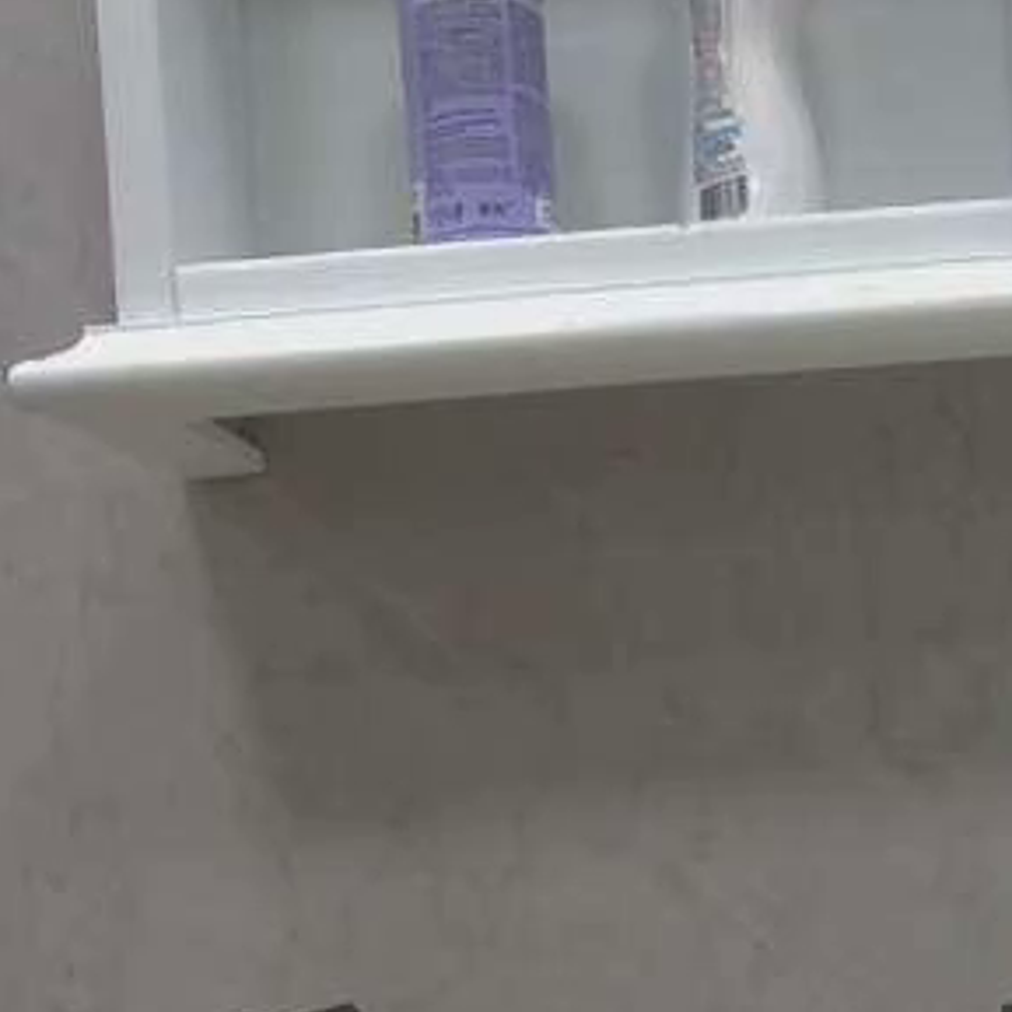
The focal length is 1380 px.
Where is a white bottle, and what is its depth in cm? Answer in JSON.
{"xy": [758, 169], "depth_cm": 42.9}
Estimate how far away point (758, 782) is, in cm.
48.6
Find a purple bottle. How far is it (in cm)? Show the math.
Location: (477, 103)
Edge pixels: (405, 55), (544, 44)
Size in the image = √((544 − 405)² + (55 − 44)²) = 139 px
Real size ≈ 4.2 cm
Depth = focal length × real size ÷ size in the image = 1380 × 4.2 ÷ 139 = 41.7 cm
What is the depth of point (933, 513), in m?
0.483
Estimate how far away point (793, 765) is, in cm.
48.6
